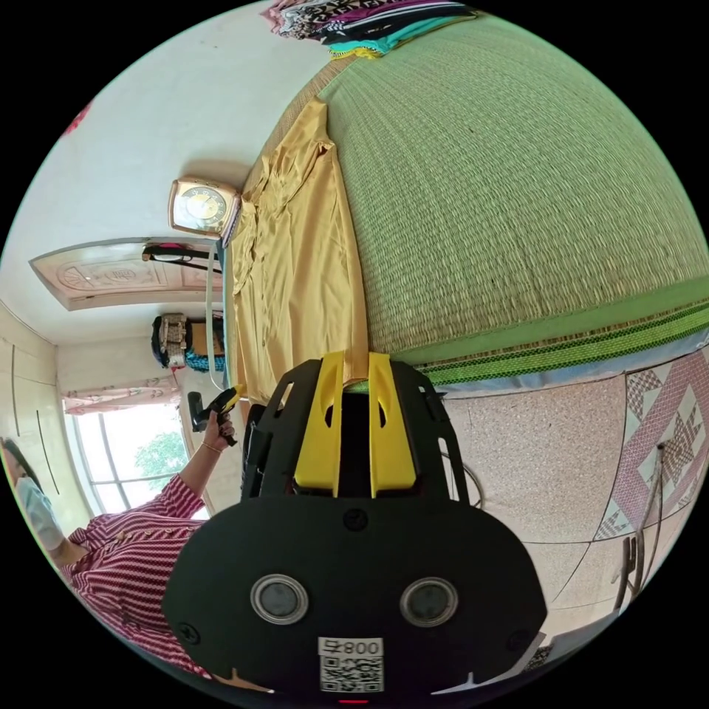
Please tell me the depth of the point at (519, 479) as seen from the camera.
1. 281 millimeters 2. 513 millimeters
2

Please tell me the depth of the point at (388, 295) as seen from the camera.
1. 187 millimeters 2. 279 millimeters 3. 126 millimeters 4. 416 millimeters
1

Please tell me the depth of the point at (444, 494) as seen from the camera.
1. 26 millimeters 2. 54 millimeters
2

Please tell me the depth of the point at (475, 229) as seen from the camera.
1. 35 millimeters 2. 80 millimeters 3. 53 millimeters 4. 122 millimeters
4

